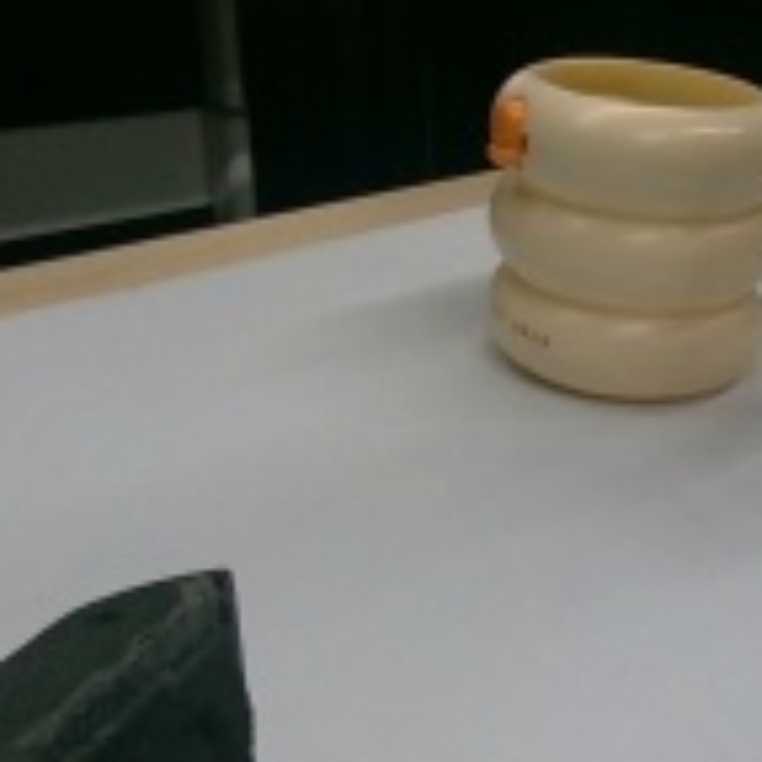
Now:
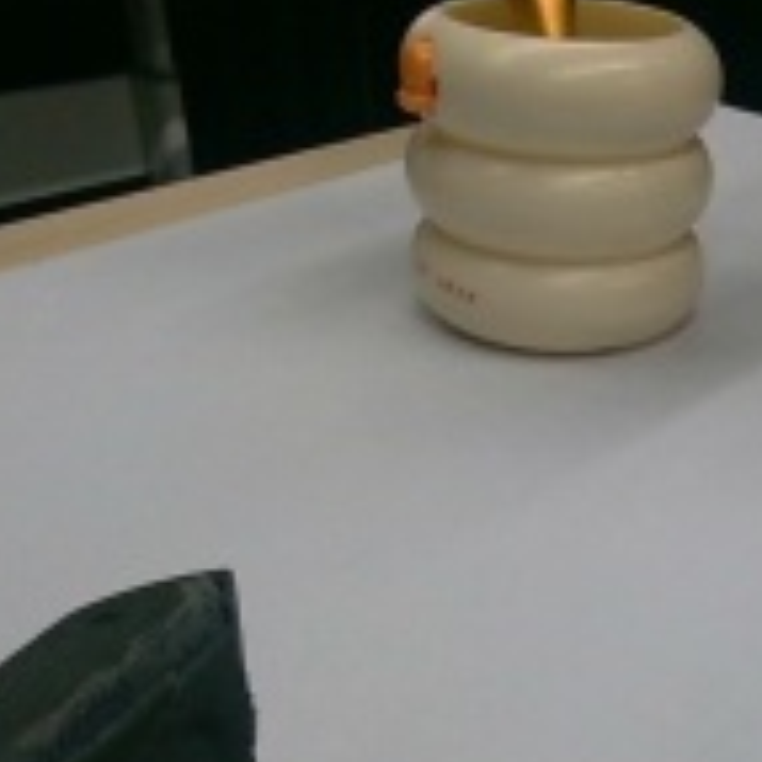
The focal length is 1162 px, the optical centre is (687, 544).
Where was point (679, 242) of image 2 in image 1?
[743, 300]
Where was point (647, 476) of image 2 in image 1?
[705, 523]
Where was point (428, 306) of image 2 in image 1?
[501, 347]
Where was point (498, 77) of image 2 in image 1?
[584, 136]
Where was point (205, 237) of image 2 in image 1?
[286, 271]
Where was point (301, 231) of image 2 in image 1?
[377, 271]
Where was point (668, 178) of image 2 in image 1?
[737, 239]
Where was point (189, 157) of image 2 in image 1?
[252, 191]
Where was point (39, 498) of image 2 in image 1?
[128, 510]
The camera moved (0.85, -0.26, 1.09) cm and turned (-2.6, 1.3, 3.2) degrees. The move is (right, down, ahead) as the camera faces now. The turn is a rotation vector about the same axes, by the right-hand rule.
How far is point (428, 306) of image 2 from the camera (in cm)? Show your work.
In image 1: (501, 347)
Lens distortion: small
Corrected for the turn = (501, 347) rotated by (2.6, -1.3, -3.2) degrees = (460, 303)
Parallax in x = 460 - 428 = 32 px
Pixels from centre = 460 - 687 = -227 px
Depth = (focal length × move right - pixels from centre × move ahead) / parallax = (1162 × 0.85 - (-227) × 1.09) / 32 = (987.7 - (-247.43)) / 32 = 1235.13 / 32 = 38.6 cm
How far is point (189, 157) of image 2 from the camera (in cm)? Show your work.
In image 1: (252, 191)
Lens distortion: small
Corrected for the turn = (252, 191) rotated by (2.6, -1.3, -3.2) degrees = (194, 155)
Parallax in x = 194 - 189 = 5 px, too small to triangulate
Depth by eye ≈ 188.0 cm
